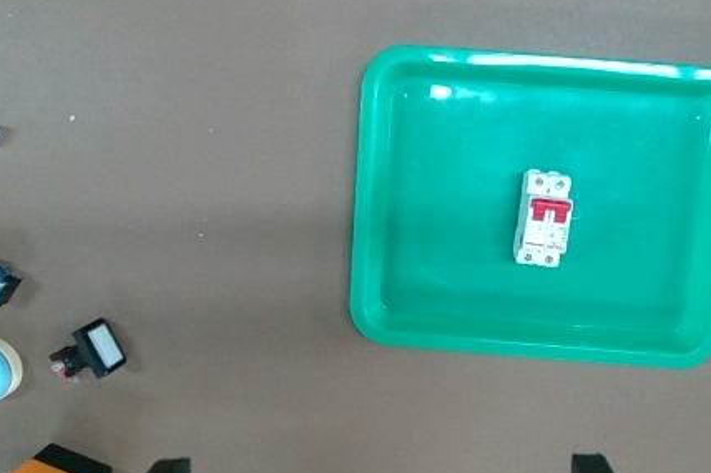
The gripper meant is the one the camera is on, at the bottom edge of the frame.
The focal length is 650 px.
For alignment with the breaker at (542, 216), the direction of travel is right.
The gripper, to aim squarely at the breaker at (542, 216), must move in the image up.
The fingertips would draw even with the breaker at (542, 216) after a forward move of 0.36 m.
